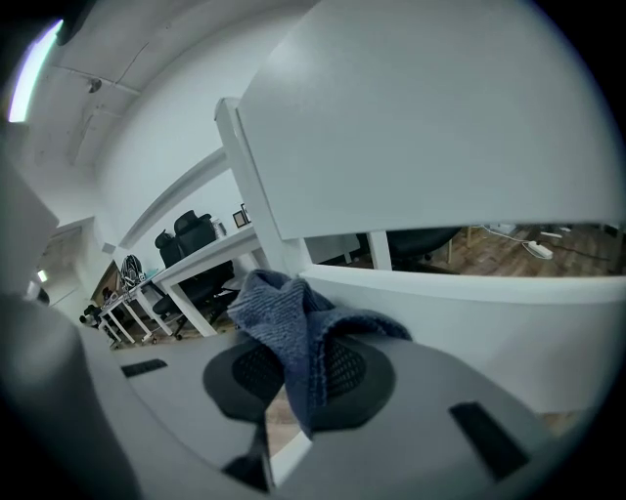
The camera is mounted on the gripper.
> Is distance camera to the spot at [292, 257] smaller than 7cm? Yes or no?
No.
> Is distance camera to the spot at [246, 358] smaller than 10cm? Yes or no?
Yes.
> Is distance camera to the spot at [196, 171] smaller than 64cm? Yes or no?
No.
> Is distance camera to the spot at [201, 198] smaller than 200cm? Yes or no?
Yes.
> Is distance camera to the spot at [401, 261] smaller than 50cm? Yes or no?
No.
